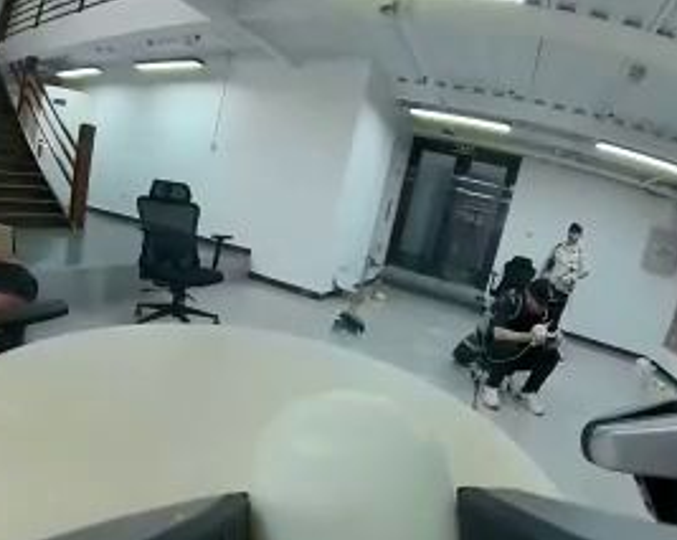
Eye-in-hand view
### What's the depth of the spot at 325,335 in this frame?
3.37 metres.

### Tell me how far into the scene the spot at 29,221 sits, measured from the camera.
4.00 metres.

### Depth-wise, the spot at 259,117 or the spot at 188,11: which comes first?
The spot at 188,11.

### Depth to the spot at 178,54, please.
4.87 metres.

### Is distance camera to the spot at 617,371 smaller than 3 metres?
Nope.

